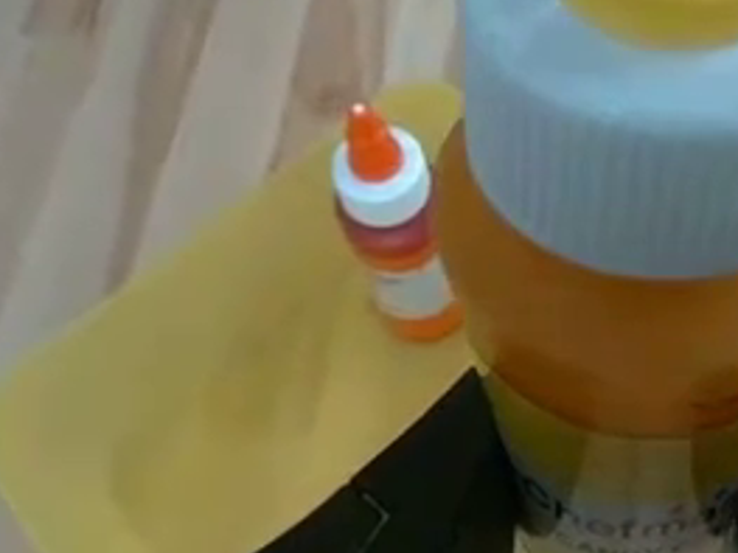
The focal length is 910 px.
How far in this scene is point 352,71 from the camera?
412mm

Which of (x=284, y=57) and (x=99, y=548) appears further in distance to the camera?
(x=284, y=57)

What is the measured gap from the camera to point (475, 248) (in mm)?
65

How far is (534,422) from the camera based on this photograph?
7.4 centimetres

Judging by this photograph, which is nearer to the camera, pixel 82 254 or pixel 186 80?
pixel 82 254

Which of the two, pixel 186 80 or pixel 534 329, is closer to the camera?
pixel 534 329

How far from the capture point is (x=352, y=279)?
1.193 ft

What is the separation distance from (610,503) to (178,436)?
28.7 centimetres

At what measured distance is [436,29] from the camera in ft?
1.358

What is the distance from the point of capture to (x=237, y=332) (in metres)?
0.363

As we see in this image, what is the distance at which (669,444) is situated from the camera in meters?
0.069

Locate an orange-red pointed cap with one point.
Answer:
(371,147)

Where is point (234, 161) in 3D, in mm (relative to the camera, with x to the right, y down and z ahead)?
(-54, -49, 402)

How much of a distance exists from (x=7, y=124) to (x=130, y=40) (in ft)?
0.212

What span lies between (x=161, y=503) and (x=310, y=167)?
0.454ft

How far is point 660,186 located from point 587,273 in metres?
0.010

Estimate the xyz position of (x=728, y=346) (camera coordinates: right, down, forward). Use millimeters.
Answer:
(25, 5, 60)

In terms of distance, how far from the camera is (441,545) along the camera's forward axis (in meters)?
0.065
